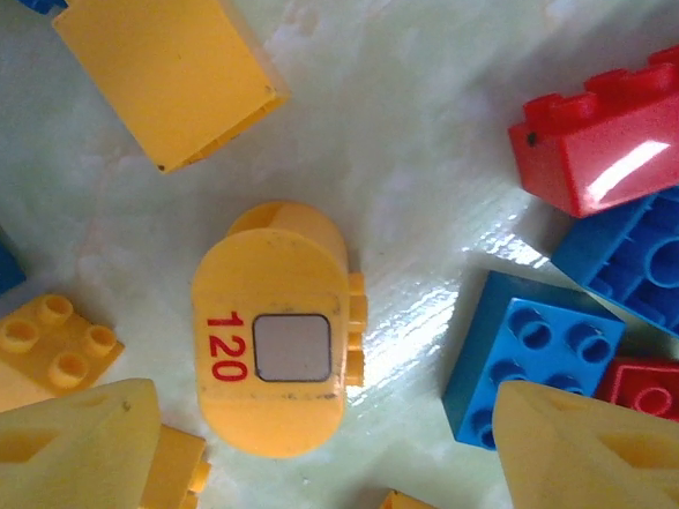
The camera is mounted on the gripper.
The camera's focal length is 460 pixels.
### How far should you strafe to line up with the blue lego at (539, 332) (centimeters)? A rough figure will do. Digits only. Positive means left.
-6

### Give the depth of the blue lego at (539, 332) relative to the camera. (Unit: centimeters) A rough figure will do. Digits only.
12

